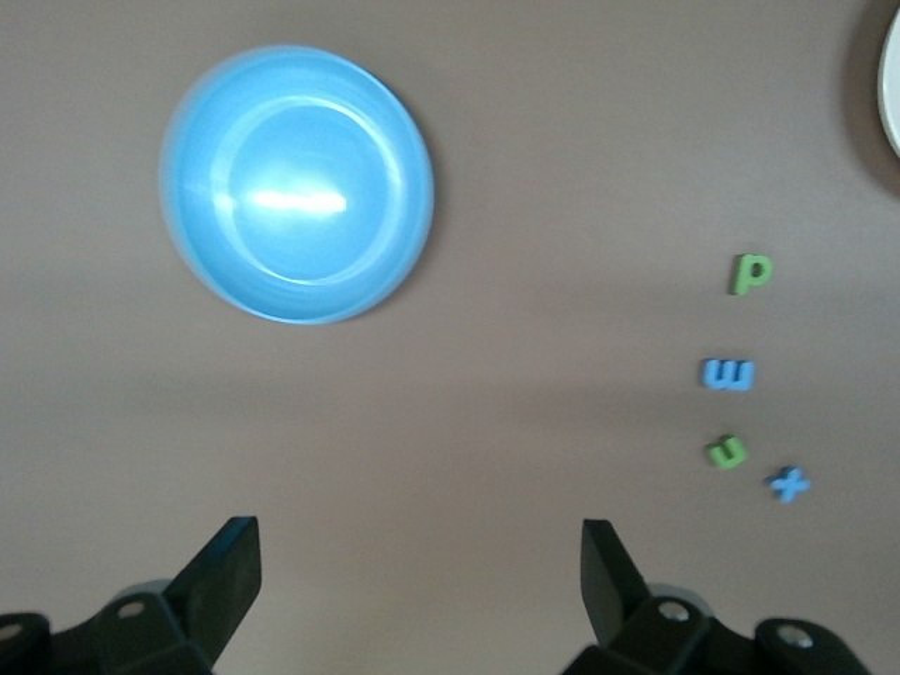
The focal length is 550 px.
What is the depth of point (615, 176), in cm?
41.9
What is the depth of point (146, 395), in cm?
46.1
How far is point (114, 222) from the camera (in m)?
0.436
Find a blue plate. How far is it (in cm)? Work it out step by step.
Position in the image: (298, 183)
Edge pixels: (296, 47), (296, 322)
Apparent size = 322 − 47 = 275 px
Actual size ≈ 20.0 cm
Distance from the camera = focal length × actual size / apparent size = 550 × 20.0 / 275 = 40.0 cm
